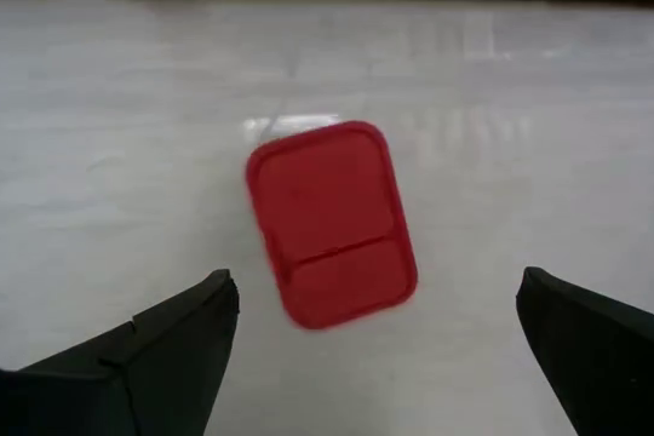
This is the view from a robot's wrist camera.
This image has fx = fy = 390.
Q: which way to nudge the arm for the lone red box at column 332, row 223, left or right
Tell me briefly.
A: Hmm, left.
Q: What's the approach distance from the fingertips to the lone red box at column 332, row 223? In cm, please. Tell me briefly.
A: Approximately 2.2 cm.
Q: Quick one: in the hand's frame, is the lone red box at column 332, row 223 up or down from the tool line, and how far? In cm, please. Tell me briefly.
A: Move 1.2 cm up.
